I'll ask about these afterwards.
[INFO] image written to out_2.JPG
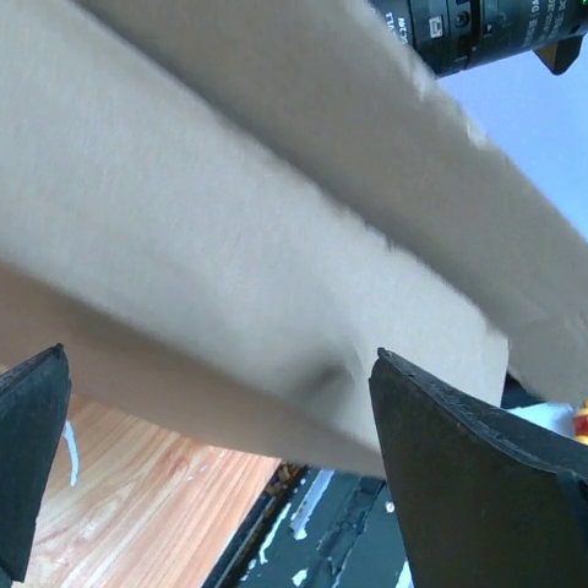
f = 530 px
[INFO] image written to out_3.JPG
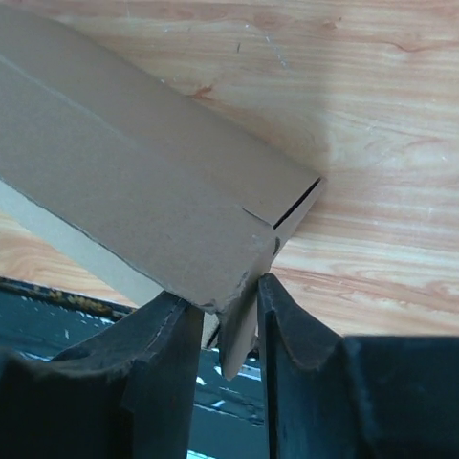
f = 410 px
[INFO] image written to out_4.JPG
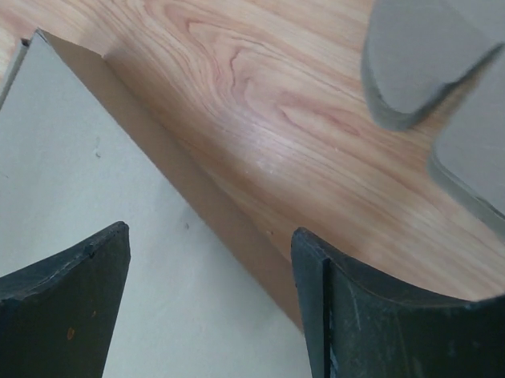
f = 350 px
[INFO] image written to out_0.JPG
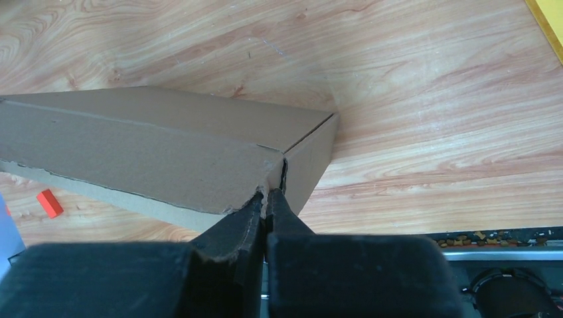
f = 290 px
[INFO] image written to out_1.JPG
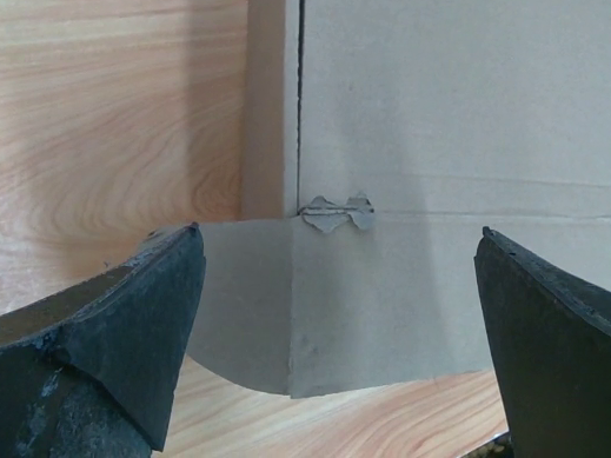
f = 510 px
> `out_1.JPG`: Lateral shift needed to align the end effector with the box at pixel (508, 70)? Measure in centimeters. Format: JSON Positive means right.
{"right_cm": 7.0}
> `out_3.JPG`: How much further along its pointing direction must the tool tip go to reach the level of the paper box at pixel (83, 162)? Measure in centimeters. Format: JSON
{"answer_cm": 4.1}
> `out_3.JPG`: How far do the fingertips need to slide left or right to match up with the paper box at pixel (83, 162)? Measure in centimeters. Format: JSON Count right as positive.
{"right_cm": -5.8}
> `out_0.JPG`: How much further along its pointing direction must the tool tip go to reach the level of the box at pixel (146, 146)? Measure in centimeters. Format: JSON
{"answer_cm": 3.5}
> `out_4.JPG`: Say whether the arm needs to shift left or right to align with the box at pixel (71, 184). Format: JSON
{"answer": "left"}
